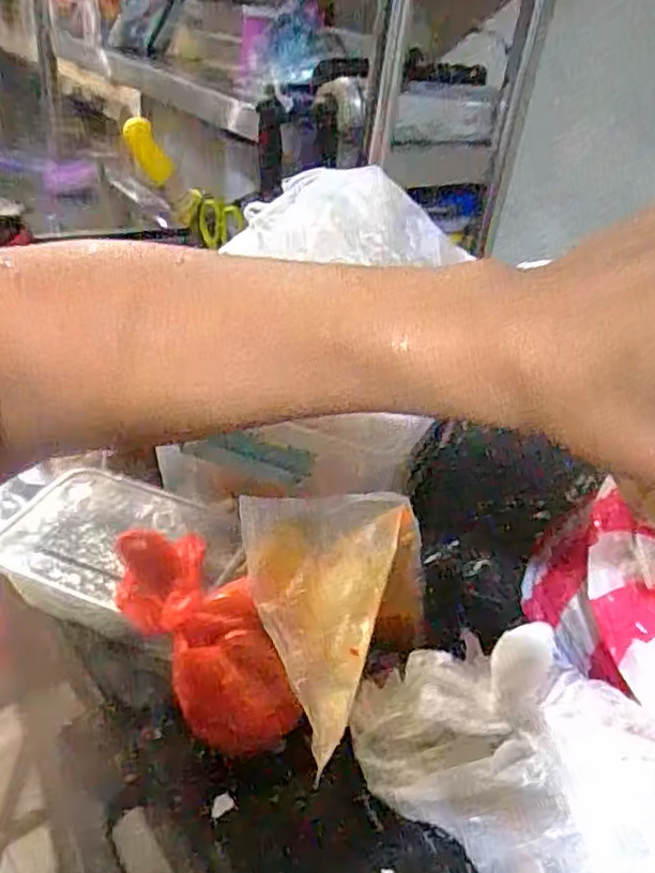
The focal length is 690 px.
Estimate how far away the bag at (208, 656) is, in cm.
42.8
